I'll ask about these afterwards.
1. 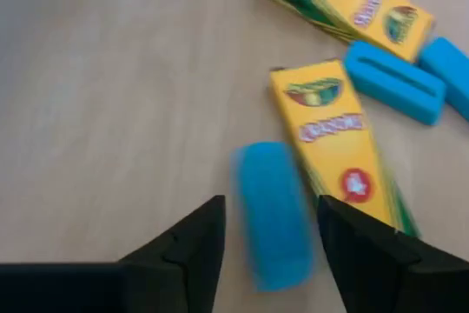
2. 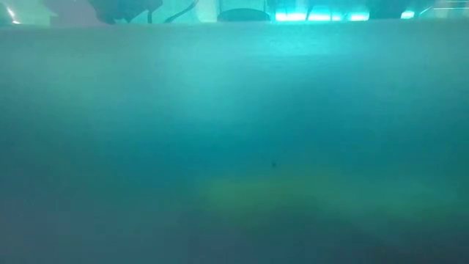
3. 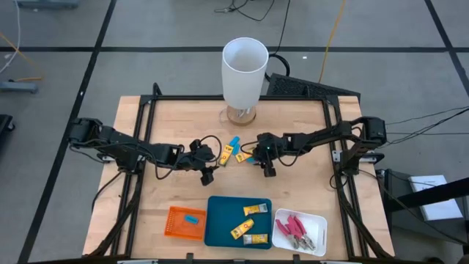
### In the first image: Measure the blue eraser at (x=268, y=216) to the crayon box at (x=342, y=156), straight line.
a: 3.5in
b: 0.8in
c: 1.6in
c

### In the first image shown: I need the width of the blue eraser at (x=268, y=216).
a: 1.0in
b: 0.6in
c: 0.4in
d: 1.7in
a

